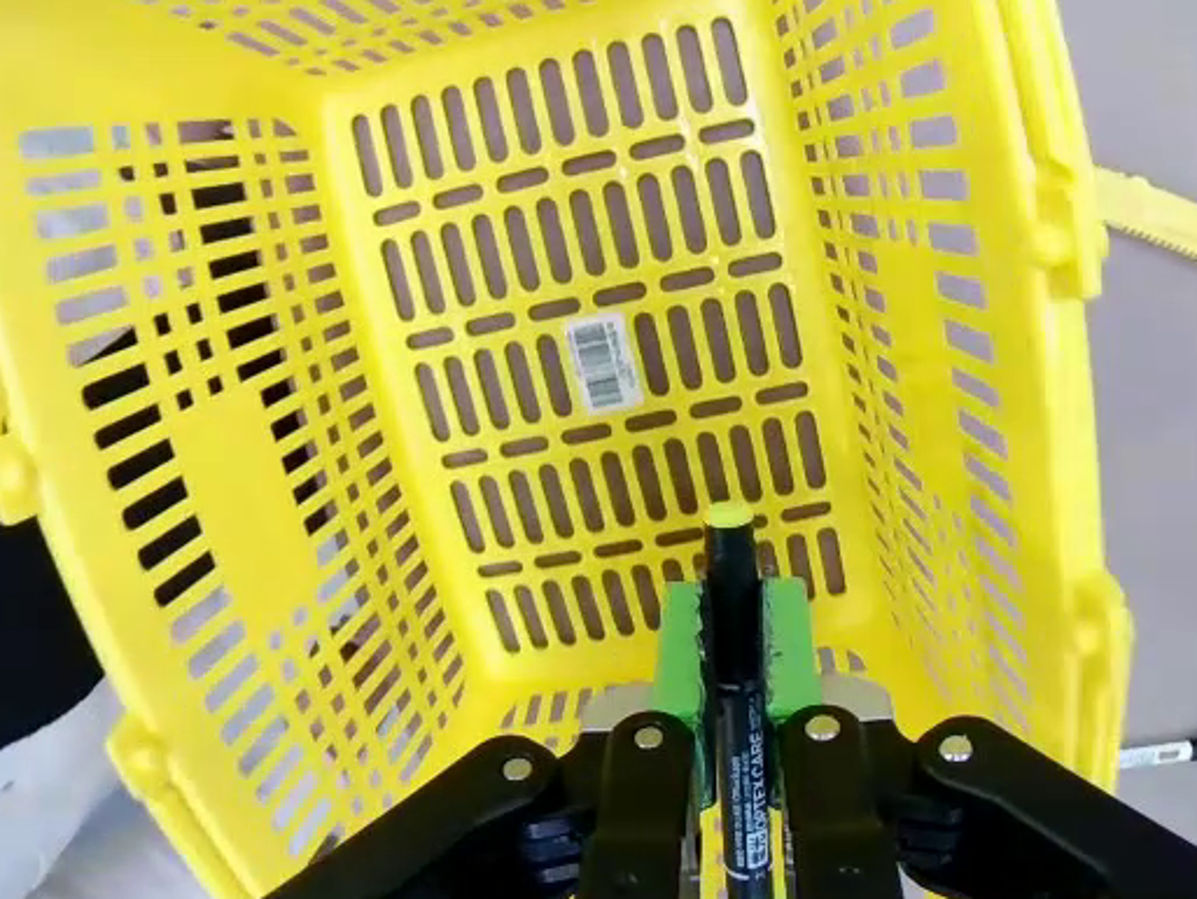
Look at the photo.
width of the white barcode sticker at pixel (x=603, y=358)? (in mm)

~24 millimeters

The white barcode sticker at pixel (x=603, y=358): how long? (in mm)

~39 millimeters

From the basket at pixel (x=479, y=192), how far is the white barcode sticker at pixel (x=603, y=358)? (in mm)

~85 millimeters

